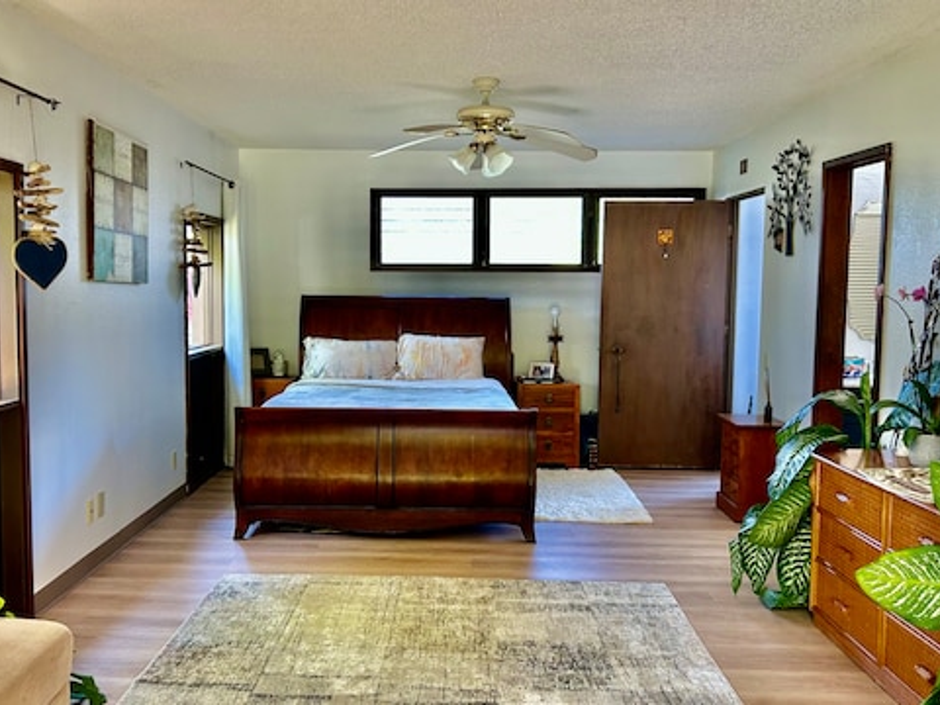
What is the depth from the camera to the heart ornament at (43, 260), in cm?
303.3
